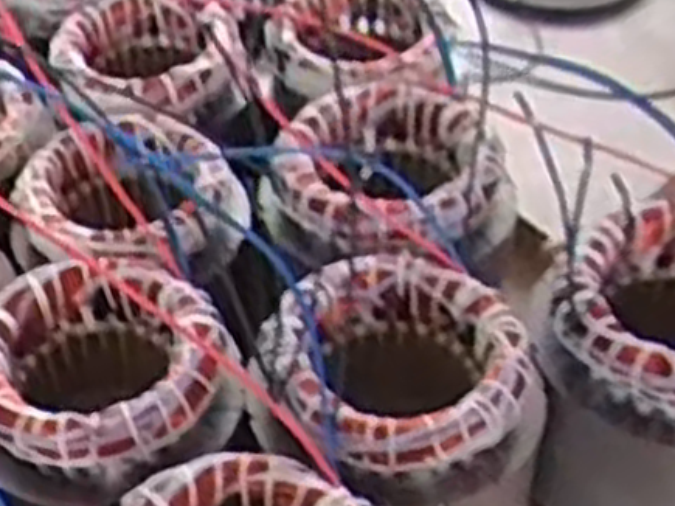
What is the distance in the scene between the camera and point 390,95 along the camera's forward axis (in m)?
0.786

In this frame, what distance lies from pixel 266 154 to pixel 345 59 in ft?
0.478

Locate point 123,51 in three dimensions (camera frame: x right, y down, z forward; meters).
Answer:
(-0.165, -0.155, 0.926)

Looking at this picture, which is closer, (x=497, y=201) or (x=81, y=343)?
(x=81, y=343)

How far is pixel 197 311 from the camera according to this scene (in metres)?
0.638

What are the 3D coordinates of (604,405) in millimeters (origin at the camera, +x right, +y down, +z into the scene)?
(138, 80, 636)

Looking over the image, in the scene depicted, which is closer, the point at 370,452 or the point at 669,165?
the point at 370,452

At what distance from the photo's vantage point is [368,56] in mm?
840

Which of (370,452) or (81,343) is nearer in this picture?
(370,452)

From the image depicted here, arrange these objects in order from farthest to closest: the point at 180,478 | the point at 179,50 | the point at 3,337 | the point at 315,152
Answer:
1. the point at 179,50
2. the point at 315,152
3. the point at 3,337
4. the point at 180,478

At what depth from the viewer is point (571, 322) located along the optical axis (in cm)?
64.6

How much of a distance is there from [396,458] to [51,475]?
17.8 centimetres

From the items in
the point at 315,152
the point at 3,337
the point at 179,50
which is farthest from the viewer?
the point at 179,50

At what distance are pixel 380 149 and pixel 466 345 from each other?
0.187 metres

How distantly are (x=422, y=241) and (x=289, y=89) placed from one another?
24.4 centimetres

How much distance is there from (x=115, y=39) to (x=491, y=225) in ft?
1.109

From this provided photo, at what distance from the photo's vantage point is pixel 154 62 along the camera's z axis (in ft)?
3.049

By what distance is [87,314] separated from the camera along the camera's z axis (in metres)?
0.678

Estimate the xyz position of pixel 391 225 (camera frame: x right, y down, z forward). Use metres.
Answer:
(0.030, -0.015, 0.690)

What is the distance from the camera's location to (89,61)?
0.887m

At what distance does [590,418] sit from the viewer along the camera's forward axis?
643 millimetres

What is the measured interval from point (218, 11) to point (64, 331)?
31.8 centimetres

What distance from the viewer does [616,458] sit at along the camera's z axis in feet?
2.118
